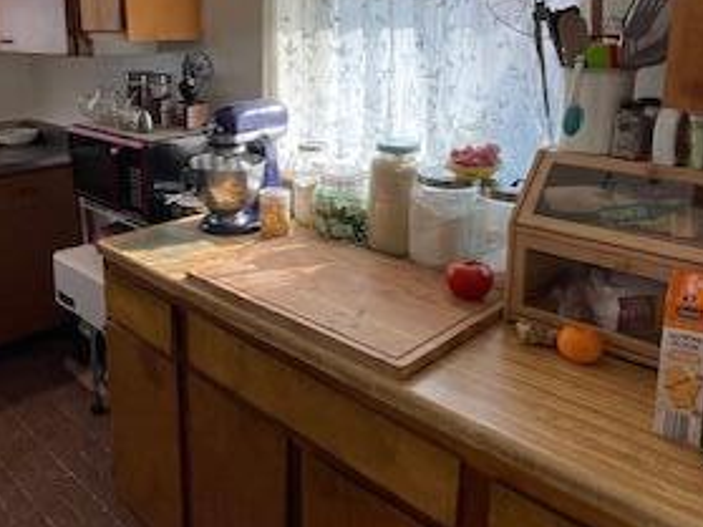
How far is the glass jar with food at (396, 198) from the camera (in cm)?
153.9
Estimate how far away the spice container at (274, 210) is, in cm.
169.0
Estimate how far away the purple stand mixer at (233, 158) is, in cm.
177.9
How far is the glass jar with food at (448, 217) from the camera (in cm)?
144.6
